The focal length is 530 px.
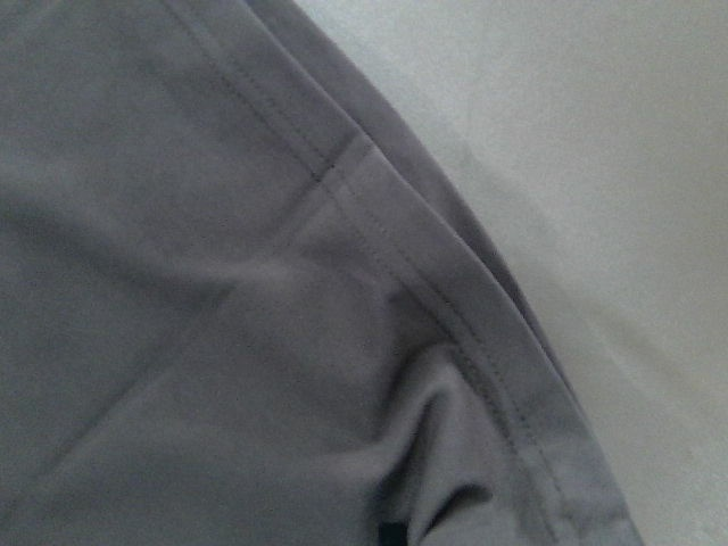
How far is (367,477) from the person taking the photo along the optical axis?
15.5 centimetres

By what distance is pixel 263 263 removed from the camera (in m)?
0.167

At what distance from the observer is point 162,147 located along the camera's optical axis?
178 mm

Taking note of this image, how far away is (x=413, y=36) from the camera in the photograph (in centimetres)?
17.0

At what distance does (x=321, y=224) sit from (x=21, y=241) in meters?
0.102

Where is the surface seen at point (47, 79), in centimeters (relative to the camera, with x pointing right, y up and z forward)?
(-11.2, 6.8, 18.4)

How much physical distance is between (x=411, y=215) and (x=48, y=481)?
141mm

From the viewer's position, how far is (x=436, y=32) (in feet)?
0.556

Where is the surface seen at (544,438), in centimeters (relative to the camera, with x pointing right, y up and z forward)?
(5.3, -5.0, 15.6)

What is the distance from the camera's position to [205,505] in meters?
0.160

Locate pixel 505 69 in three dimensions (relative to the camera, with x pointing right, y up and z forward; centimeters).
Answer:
(4.5, 6.4, 16.7)

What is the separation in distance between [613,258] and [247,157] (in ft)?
0.397

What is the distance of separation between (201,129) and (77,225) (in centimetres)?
5.2

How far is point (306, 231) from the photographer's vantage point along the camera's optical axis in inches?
6.57

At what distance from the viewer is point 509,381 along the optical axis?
15.9cm

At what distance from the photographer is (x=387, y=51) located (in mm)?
171

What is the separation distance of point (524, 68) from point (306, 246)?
0.089 metres

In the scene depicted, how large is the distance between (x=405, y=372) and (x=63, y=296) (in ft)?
0.378
